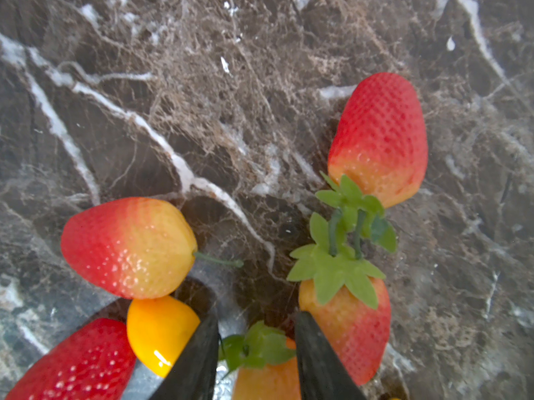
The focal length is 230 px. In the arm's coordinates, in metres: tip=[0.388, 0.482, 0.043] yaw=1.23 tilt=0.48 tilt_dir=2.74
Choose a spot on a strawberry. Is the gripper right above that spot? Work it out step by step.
Strawberry: pixel (267, 377)
Going straight down, the gripper lands at: (253, 300)
Gap right in the image ≈ 0.005 m
Gap up in the image ≈ -0.020 m
Image right, in the arm's axes = (cos(yaw), sin(yaw)) = (cos(1.23), sin(1.23)) = (0.334, 0.942)
Image up, in the arm's axes = (-sin(yaw), cos(yaw)) = (-0.942, 0.334)
Move = gap right * image right + gap up * image up = 0.005 * (0.334, 0.942) + (-0.020) * (-0.942, 0.334) = (0.021, -0.002) m
Target = tip + move = (0.388, 0.482) + (0.021, -0.002) = (0.409, 0.480) m
Distance to move = sqrt(0.021^2 + (-0.002)^2) = 0.021 m
Lined up (within 0.02 m)? 0.021 >= 0.02, so no
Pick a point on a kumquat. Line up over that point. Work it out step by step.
Kumquat: pixel (158, 332)
Going straight down, the gripper lands at: (253, 300)
Gap right in the image ≈ -0.041 m
Gap up in the image ≈ -0.004 m
Image right, in the arm's axes = (cos(yaw), sin(yaw)) = (cos(1.23), sin(1.23)) = (0.334, 0.942)
Image up, in the arm's axes = (-sin(yaw), cos(yaw)) = (-0.942, 0.334)
Move = gap right * image right + gap up * image up = -0.041 * (0.334, 0.942) + (-0.004) * (-0.942, 0.334) = (-0.010, -0.040) m
Target = tip + move = (0.388, 0.482) + (-0.010, -0.040) = (0.378, 0.442) m
Distance to move = sqrt((-0.010)^2 + (-0.040)^2) = 0.041 m
Lined up before the move (within 0.02 m)? 0.041 >= 0.02, so no
